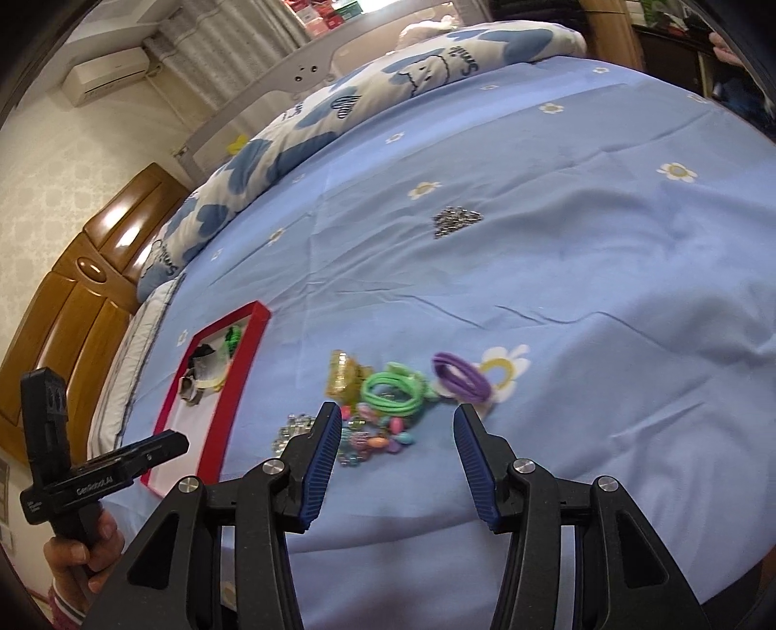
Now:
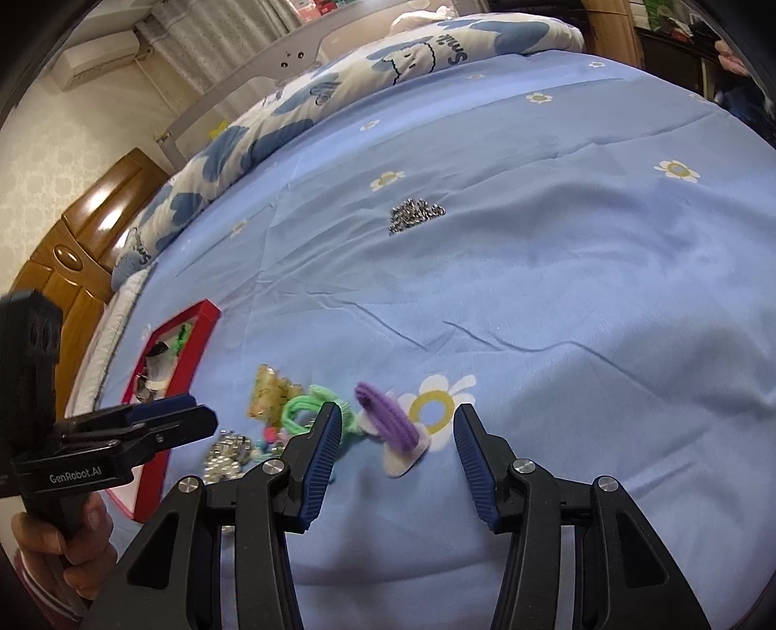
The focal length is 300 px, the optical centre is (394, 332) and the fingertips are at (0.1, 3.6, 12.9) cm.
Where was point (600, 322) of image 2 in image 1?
[620, 298]
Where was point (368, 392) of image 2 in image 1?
[449, 359]
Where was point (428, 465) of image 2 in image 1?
[499, 414]
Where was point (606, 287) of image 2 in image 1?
[623, 272]
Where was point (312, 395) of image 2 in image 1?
[390, 370]
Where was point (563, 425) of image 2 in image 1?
[598, 373]
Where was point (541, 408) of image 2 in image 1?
[581, 363]
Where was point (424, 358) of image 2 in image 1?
[482, 335]
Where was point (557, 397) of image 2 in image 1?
[593, 353]
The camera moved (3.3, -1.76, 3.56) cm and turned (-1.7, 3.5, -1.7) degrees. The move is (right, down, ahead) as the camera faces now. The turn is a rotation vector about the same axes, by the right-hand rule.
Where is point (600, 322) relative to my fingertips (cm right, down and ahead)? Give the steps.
In image 1: (620, 298)
Lens distortion: too large to triangulate
Depth ≈ 12.7 cm
Right of the camera ≈ 10.5 cm
Down from the camera ≈ -0.5 cm
From the fingertips = (right, down, depth) - fingertips = (10.5, -0.5, 12.7) - (0.1, 3.6, 12.9) = (10.4, -4.1, -0.2) cm
If I closed now, would that point be between the fingertips? no
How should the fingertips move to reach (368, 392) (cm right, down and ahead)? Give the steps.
In image 1: (449, 359)
Lens distortion: small
With the camera's turn undone = (449, 359) rotated by (1.7, -3.5, 1.7) degrees = (429, 351)
Parallax in x = 429 - 368 = 61 px
Pixels from centre = 429 - 394 = 35 px
Depth = (focal length · move right - pixels from centre · move ahead) / parallax = (300 · 3.3 - 35 · 3.56) / 61 = (990 - 124.6) / 61 = 865.4 / 61 = 14.2 cm
Right of the camera = (x - centre x) · depth / focal length = (368 - 394) · 14.2 / 300 = -1.2 cm
Down from the camera = (y - centre y) · depth / focal length = (392 - 332) · 14.2 / 300 = 2.8 cm
From the fingertips = (right, down, depth) - fingertips = (-1.2, 2.8, 14.2) - (0.1, 3.6, 12.9) = (-1.3, -0.8, 1.3) cm
If I closed now, would that point be between the fingertips? maybe
